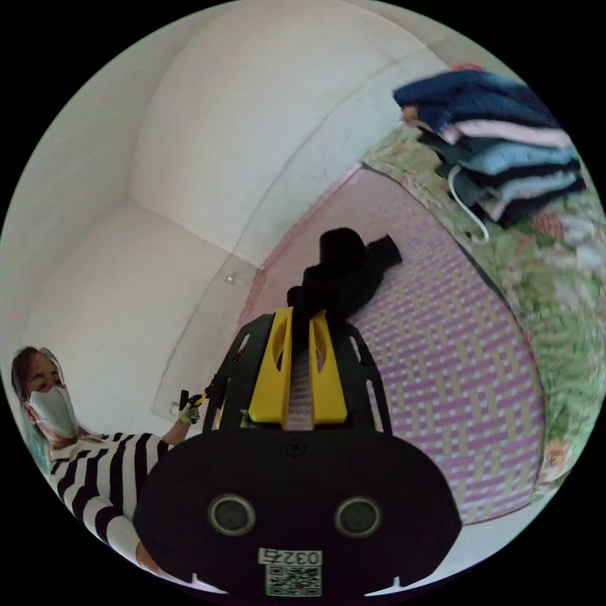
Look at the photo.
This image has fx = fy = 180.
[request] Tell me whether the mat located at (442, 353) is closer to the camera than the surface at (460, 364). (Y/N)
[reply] N.
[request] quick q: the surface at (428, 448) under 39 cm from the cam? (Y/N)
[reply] Y.
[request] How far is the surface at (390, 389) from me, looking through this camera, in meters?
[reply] 0.28 m.
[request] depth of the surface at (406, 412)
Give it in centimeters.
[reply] 24 cm.
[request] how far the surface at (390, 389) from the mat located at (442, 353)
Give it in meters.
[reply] 0.11 m.
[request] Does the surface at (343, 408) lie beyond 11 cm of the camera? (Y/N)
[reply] N.
